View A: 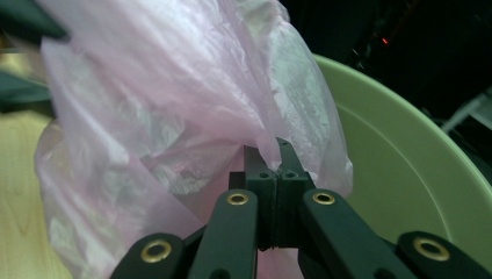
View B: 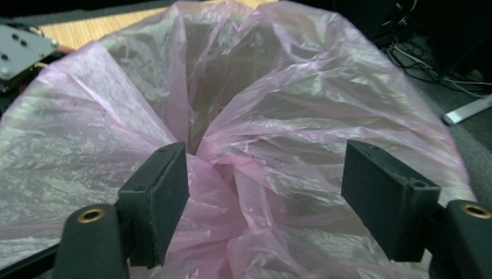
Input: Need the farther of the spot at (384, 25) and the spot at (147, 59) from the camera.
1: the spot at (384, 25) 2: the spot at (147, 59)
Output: 1
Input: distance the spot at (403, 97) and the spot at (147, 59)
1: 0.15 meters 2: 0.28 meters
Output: 1
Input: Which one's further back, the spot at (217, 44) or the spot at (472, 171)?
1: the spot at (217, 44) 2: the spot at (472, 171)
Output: 2
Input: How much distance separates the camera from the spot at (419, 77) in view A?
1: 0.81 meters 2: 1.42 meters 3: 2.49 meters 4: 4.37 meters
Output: 2
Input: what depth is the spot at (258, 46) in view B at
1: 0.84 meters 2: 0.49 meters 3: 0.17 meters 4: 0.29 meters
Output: 3
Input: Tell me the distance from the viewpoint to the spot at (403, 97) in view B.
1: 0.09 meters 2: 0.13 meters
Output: 2
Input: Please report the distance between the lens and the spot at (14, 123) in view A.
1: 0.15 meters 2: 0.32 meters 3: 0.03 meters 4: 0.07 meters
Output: 2
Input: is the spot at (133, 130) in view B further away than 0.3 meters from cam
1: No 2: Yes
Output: 1
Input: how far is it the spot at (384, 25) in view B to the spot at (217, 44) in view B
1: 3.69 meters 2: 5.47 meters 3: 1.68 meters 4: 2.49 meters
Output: 3
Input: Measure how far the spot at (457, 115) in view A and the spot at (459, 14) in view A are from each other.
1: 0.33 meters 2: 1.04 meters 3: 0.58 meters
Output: 3
